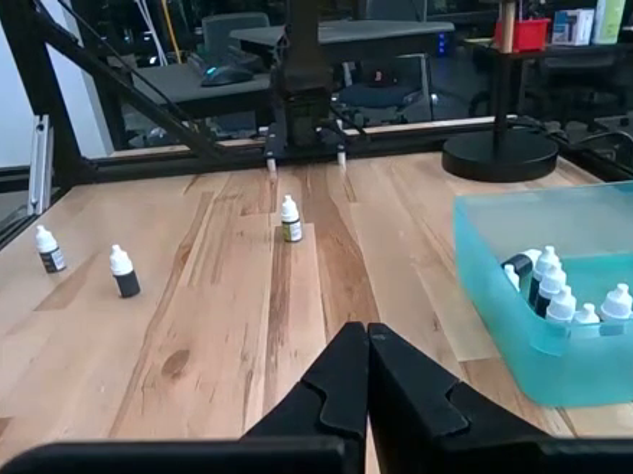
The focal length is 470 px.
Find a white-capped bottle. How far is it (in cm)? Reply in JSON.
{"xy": [46, 244], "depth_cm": 46.6}
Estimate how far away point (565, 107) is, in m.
3.29
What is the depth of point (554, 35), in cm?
219.2
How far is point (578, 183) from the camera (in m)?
0.57
